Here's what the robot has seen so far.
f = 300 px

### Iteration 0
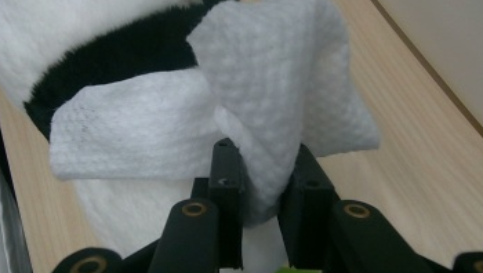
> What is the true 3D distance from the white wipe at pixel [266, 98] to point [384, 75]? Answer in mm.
around 204 millimetres
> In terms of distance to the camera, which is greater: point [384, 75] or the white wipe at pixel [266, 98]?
point [384, 75]
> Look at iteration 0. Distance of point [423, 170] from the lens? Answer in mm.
around 221 millimetres

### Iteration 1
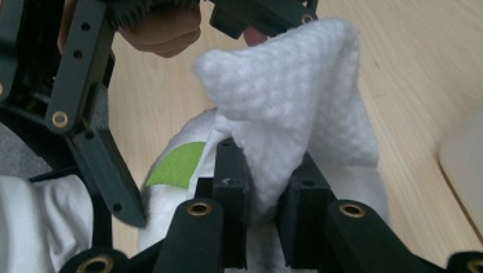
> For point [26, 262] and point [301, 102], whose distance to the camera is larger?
point [26, 262]
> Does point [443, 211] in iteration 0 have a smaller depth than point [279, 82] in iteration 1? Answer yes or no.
no
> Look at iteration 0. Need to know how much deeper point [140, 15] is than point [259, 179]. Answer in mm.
around 32 millimetres
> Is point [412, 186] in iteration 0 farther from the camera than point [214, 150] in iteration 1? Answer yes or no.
yes
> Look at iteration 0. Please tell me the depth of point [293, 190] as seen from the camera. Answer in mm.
around 81 millimetres
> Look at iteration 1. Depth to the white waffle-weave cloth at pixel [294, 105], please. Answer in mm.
around 80 millimetres
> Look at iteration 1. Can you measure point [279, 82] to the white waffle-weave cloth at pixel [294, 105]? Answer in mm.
around 8 millimetres
